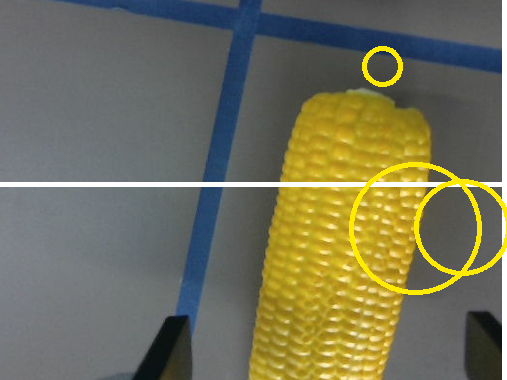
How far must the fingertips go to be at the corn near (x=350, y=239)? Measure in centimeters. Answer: 3.8 centimetres.
